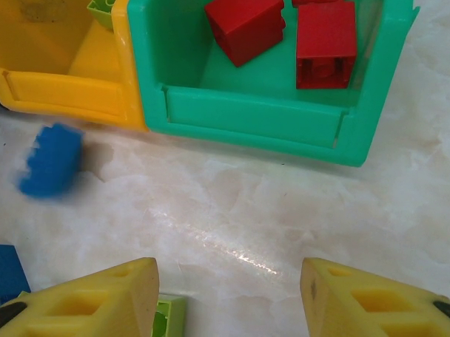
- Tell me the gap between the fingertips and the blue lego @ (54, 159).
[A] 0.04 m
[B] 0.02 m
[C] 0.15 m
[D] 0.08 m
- C
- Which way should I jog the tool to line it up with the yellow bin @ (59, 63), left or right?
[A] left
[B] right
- A
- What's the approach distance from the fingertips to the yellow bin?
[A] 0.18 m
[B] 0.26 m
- A
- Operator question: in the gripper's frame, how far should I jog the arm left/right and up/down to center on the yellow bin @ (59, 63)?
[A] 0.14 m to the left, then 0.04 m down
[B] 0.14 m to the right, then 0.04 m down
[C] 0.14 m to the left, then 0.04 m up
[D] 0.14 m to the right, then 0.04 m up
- C
